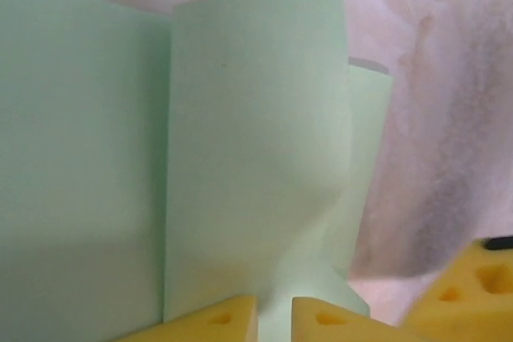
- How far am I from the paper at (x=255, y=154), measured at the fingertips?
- 1.6 inches
